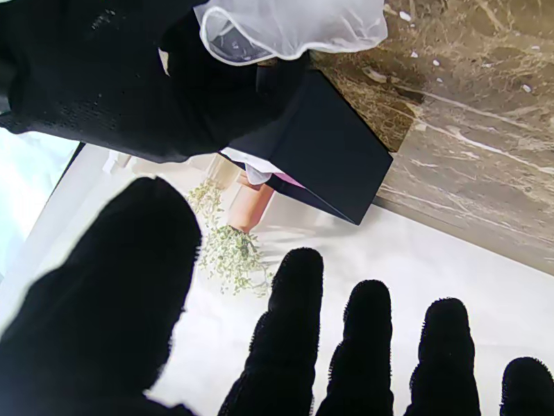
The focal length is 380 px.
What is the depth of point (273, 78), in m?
0.205
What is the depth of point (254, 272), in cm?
74.6
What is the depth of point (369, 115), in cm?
30.5
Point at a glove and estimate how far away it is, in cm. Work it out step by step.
Position in the image: (94, 93)
Edges: (14, 79), (300, 79)
Span in the image = 300 - 14 = 286 px
Real span ≈ 13.0 cm
Depth = focal length · real span / span in the image = 380 · 13.0 / 286 = 17.3 cm
